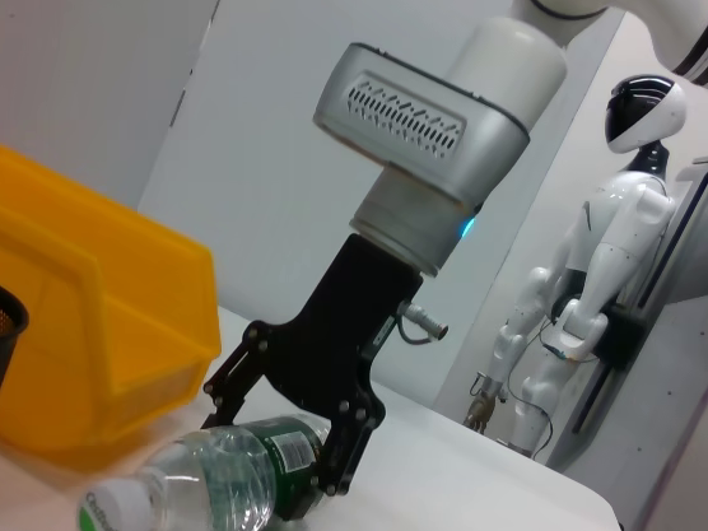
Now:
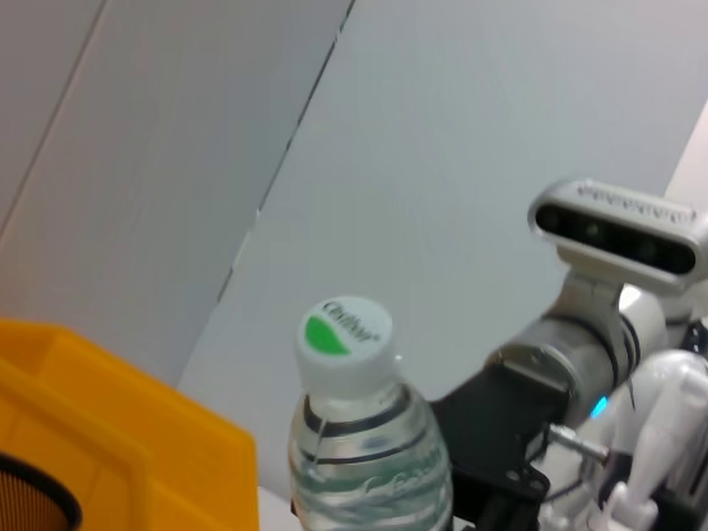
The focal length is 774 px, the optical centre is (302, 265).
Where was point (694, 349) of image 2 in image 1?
[651, 170]
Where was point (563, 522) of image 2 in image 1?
[517, 338]
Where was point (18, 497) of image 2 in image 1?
out of view
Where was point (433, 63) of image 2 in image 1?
out of view
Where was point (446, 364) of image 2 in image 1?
hidden
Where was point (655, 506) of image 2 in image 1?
[605, 318]
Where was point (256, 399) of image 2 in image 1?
[216, 223]
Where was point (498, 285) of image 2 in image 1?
hidden
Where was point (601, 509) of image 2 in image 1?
[554, 324]
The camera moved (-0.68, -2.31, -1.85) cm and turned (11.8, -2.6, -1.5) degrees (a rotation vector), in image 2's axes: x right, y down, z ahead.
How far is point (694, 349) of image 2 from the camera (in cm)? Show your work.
In image 1: (651, 170)
Lens distortion: small
With the camera's turn undone = (651, 170) rotated by (-11.8, 2.6, 1.5) degrees = (694, 340)
Shift in y = 340 − 349 = -9 px, too small to triangulate
Depth by eye ≈ 192.9 cm
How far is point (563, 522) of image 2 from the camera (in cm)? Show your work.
In image 1: (517, 338)
Lens distortion: small
With the camera's turn undone = (517, 338) rotated by (-11.8, 2.6, 1.5) degrees = (561, 513)
Shift in y = 513 − 522 = -9 px, too small to triangulate
Depth by eye ≈ 214.4 cm
